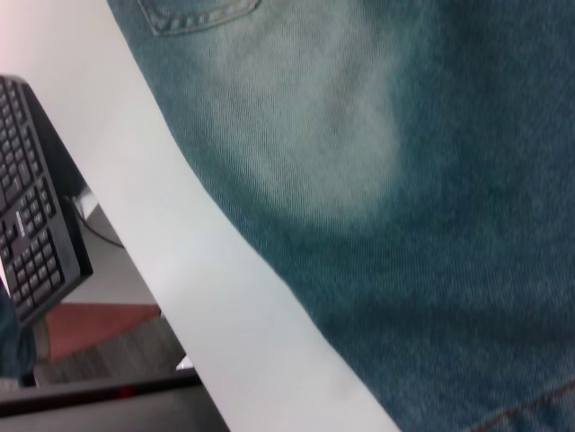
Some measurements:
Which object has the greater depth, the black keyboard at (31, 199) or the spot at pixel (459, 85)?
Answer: The black keyboard at (31, 199).
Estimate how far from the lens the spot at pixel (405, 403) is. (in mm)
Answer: 210 mm.
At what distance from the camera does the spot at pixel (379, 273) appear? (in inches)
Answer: 8.7 in.
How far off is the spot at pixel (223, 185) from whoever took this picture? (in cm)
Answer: 26.2 cm.
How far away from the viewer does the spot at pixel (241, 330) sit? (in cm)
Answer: 25.9 cm.
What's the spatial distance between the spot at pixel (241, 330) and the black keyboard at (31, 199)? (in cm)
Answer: 55.5 cm.
